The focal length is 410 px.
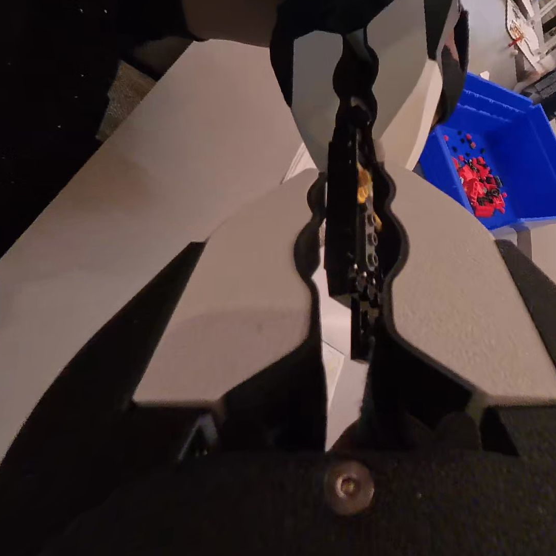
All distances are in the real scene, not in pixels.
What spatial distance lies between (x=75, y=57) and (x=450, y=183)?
0.397 meters

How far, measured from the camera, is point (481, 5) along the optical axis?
2.724 ft

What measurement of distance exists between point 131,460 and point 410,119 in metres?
0.132

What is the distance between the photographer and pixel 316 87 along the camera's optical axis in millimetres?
169

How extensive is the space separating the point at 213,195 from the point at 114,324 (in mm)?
284

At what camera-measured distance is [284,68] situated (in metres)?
0.184

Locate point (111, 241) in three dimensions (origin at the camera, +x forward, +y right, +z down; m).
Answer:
(0.309, -0.109, -0.030)

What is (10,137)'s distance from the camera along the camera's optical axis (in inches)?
10.21

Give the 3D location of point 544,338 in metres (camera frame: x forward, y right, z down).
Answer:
(0.068, 0.046, 0.010)

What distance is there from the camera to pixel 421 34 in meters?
0.145

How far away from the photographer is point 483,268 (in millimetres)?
81

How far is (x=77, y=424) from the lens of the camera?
0.072 meters

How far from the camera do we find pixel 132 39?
0.332 metres

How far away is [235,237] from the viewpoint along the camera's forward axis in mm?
99

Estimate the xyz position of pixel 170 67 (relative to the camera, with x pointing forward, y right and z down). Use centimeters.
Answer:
(35.9, -9.3, -18.7)

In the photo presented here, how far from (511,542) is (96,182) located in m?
0.318
